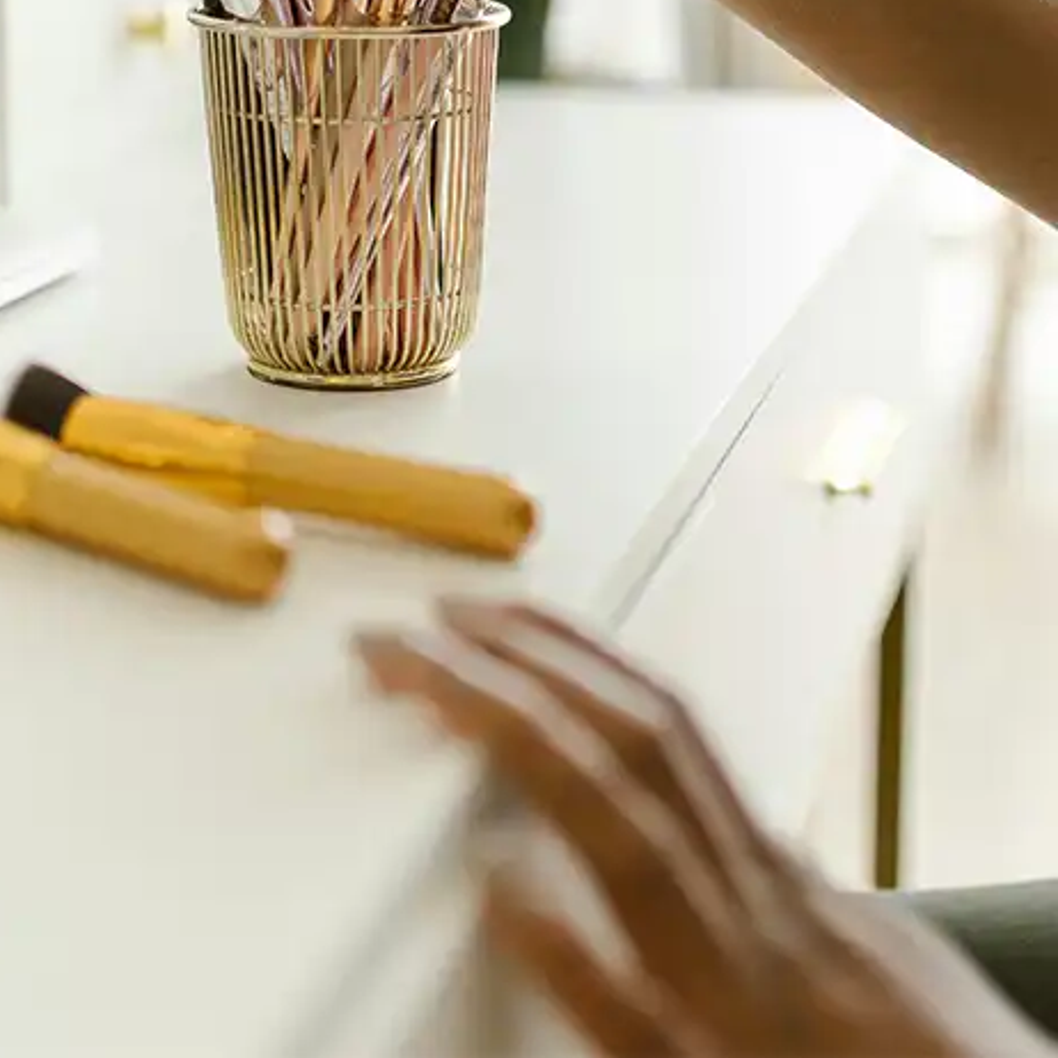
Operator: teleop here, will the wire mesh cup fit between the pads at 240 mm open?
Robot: Yes
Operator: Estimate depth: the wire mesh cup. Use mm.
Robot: 1065 mm
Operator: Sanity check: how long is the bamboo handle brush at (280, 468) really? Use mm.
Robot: 135 mm
